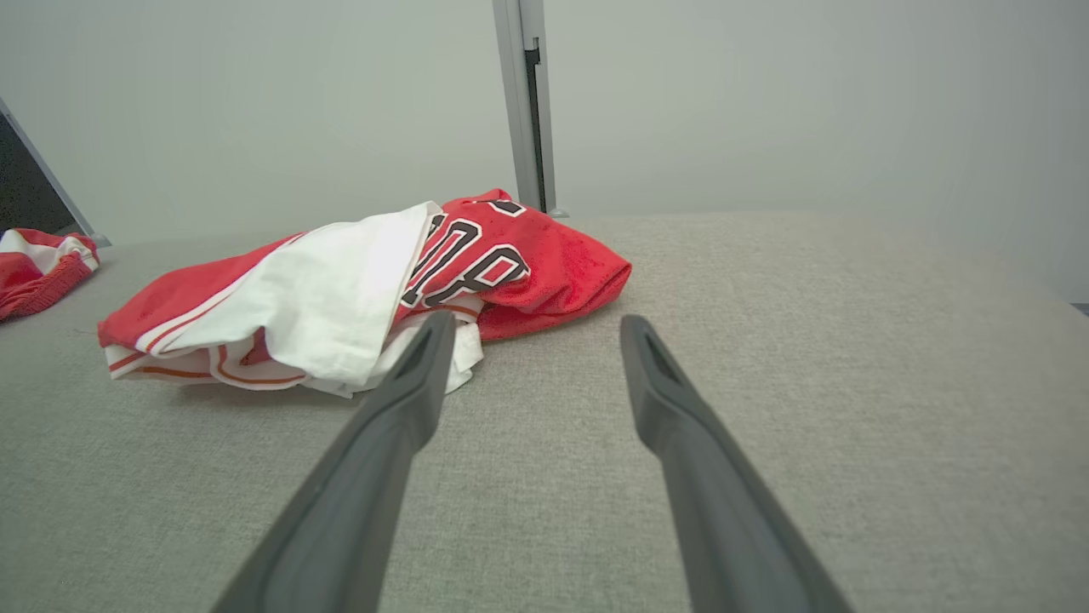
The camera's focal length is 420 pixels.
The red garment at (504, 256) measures 4.2 in across.
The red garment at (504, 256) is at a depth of 9.1 in.
